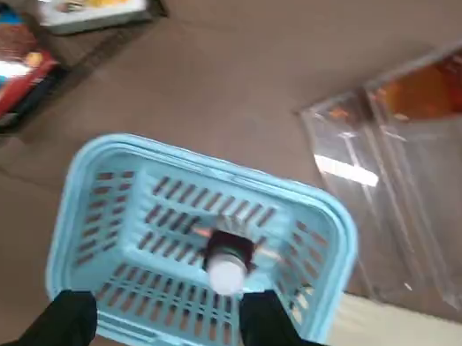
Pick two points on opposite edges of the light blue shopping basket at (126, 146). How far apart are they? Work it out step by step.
Real size ≈ 32.2 cm
Opposite edges: (57, 220), (338, 303)
Apparent size = sqrt((338 - 57)^2 + (303 - 220)^2) = 293 px
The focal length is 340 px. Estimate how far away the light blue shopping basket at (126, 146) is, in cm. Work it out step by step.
Depth = focal length * real size / apparent size = 340 * 32.2 / 293 = 37.4 cm
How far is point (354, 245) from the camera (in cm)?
35.5
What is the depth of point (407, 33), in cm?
48.9
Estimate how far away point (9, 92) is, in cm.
50.3
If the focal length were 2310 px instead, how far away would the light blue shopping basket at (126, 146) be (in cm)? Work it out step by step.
Depth = focal length * real size / apparent size = 2310 * 32.2 / 293 = 253.9 cm
